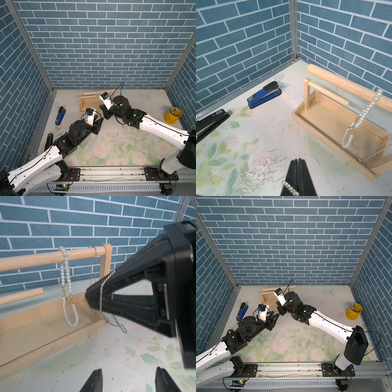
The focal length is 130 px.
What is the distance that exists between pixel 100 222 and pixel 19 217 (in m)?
0.263

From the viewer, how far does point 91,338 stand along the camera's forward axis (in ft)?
1.359

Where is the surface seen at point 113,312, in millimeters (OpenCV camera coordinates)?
(14, 16, 118)

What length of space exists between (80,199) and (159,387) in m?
0.551

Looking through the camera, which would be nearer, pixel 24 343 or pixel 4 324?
pixel 24 343

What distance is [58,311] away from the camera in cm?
48.9

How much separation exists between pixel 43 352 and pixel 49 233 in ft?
1.188

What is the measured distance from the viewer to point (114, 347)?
39.2cm

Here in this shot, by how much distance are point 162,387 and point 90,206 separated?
1.847 feet

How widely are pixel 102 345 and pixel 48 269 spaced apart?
36.0cm

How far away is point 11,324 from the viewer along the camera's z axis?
0.442 meters

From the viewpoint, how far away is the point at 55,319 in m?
0.463

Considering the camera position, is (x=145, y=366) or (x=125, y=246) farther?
(x=125, y=246)

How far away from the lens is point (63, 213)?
49.0 centimetres

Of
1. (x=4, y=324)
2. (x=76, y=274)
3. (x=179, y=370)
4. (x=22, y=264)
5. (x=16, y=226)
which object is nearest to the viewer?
(x=22, y=264)

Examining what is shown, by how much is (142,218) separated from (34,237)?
457 mm

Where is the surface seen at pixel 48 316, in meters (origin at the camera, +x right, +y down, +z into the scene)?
(-0.150, 0.068, 0.471)

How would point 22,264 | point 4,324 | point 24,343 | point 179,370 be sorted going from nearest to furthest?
point 22,264
point 179,370
point 24,343
point 4,324

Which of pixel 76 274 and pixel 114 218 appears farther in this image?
pixel 76 274

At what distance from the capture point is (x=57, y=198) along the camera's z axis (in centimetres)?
46.2

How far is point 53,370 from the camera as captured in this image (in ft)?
1.153

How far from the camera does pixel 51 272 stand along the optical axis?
1.968 ft

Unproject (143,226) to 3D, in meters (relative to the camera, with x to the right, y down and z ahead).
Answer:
(0.233, -0.318, 0.641)
